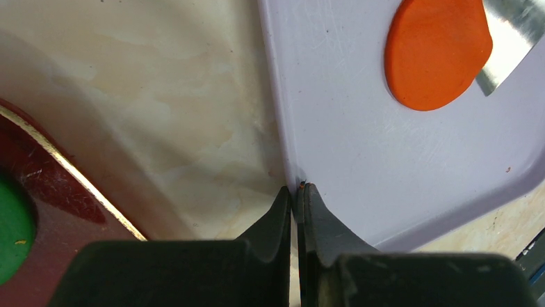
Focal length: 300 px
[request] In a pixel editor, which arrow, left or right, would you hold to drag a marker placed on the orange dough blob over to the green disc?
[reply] left
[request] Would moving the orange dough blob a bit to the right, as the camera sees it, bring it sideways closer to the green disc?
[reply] no
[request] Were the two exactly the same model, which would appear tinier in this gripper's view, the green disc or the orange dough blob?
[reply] the orange dough blob
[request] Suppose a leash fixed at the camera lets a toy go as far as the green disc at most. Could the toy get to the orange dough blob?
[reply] no
